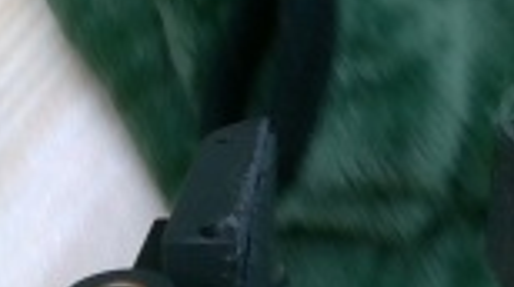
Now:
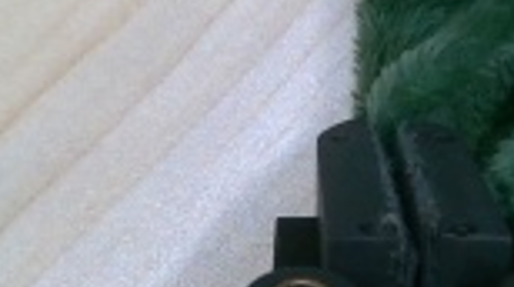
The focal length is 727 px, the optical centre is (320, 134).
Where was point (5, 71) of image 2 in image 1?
out of view
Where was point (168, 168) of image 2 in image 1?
out of view
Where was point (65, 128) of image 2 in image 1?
out of view
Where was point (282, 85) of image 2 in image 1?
out of view
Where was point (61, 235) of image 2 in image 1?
out of view
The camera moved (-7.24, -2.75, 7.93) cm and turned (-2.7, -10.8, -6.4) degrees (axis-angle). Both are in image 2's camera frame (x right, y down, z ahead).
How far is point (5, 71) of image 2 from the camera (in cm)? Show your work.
In image 1: out of view, so can't triangulate
Estimated depth ~ 13.2 cm
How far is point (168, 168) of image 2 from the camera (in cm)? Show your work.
In image 1: out of view, so can't triangulate
Estimated depth ~ 12.4 cm
